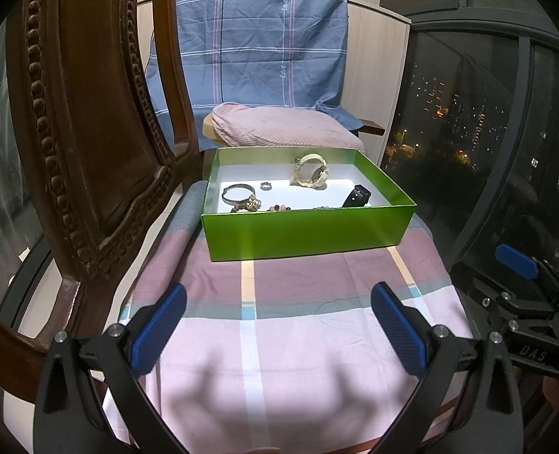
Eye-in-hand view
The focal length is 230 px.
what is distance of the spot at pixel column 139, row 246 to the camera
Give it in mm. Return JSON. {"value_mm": 192}
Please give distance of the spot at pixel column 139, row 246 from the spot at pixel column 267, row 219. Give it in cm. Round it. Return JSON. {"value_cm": 14}
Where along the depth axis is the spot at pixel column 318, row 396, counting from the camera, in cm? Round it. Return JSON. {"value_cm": 15}
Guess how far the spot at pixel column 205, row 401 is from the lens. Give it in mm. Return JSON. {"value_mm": 141}
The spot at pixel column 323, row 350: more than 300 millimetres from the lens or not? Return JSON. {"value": false}
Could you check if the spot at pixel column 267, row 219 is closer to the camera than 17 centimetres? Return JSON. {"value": false}
